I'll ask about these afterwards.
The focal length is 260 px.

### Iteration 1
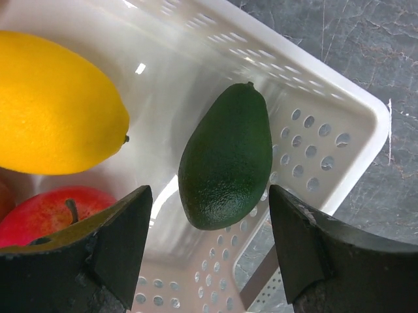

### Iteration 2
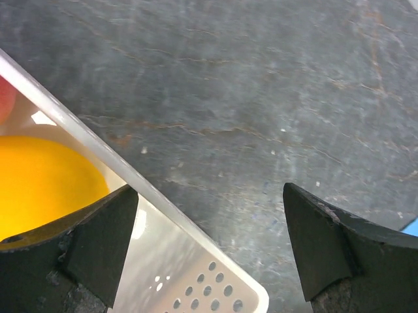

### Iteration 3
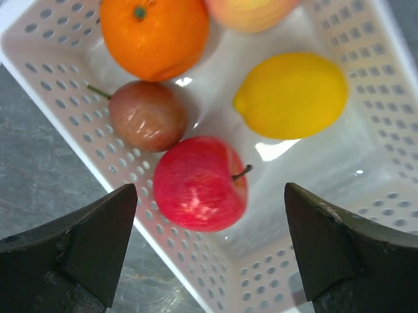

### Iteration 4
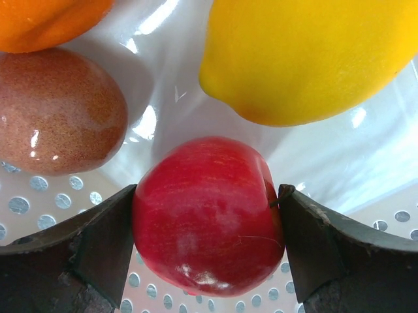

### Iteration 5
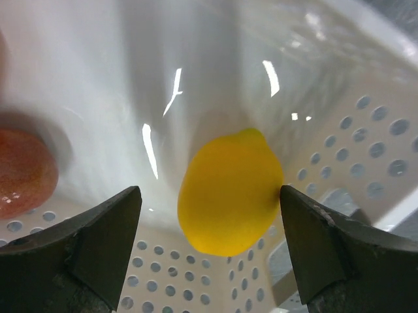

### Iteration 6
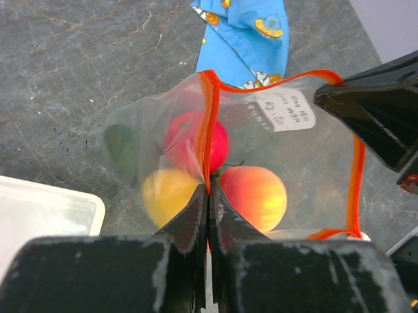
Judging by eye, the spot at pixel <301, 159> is 47.7 cm from the camera.
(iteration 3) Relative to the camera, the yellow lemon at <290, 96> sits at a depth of 18.8 cm.
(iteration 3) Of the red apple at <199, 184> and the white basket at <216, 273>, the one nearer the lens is the red apple.
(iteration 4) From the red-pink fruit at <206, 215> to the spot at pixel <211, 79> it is 5.7 cm.
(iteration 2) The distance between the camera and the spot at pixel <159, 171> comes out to 21.5 cm.
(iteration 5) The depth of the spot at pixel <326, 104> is 17.5 cm.
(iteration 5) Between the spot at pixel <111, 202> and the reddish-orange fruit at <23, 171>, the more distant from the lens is the reddish-orange fruit at <23, 171>.
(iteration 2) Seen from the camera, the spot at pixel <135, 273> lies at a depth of 22.4 cm.
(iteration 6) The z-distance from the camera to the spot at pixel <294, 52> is 52.6 cm.
